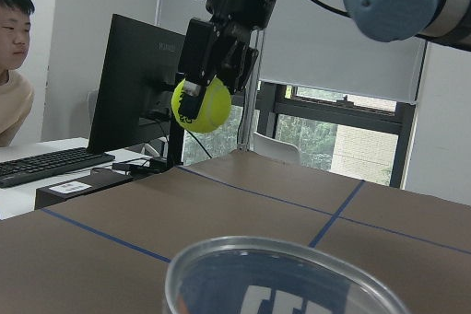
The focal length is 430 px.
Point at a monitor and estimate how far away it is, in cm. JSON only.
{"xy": [132, 115], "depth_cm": 107.8}
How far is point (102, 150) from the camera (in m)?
0.989
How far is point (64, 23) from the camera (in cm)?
220.1
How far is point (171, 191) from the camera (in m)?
0.869
